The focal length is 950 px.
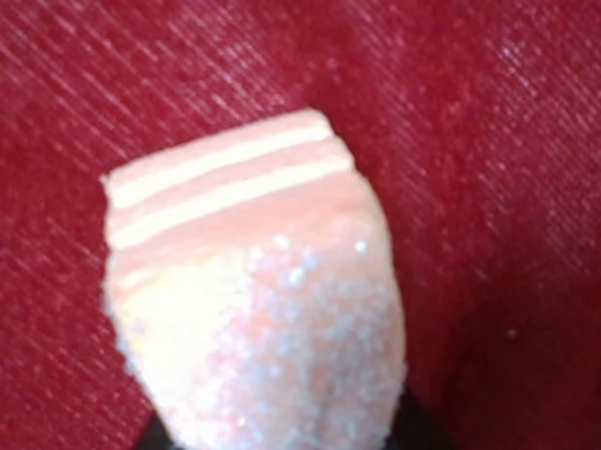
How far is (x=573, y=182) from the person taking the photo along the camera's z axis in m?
0.13

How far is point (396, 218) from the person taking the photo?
127 millimetres

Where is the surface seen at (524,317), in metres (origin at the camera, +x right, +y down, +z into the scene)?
(0.031, 0.013, 0.134)

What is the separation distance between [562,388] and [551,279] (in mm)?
17

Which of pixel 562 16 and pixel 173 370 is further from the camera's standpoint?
pixel 562 16

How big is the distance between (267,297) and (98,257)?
0.144 feet

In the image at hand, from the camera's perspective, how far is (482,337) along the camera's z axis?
0.14 meters

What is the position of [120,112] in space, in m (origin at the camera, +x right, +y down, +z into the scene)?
(-0.023, -0.014, 0.118)

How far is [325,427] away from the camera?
92 millimetres

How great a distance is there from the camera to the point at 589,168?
0.13 metres

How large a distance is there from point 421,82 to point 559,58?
1.7cm

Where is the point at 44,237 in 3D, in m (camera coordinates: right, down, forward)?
(-0.034, 0.002, 0.124)

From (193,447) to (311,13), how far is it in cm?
5.5

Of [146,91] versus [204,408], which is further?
[146,91]

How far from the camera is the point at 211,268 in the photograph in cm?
8.8

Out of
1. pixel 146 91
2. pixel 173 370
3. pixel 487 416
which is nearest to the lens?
pixel 173 370

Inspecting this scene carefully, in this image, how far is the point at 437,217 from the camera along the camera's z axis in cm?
12.8

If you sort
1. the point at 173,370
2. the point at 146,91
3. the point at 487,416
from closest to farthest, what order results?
1. the point at 173,370
2. the point at 146,91
3. the point at 487,416

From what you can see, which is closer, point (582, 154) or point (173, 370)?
point (173, 370)

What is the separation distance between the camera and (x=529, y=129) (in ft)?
0.41

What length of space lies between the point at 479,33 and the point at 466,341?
43 mm

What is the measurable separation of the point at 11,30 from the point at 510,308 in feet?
0.25

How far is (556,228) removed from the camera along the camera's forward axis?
0.425 ft
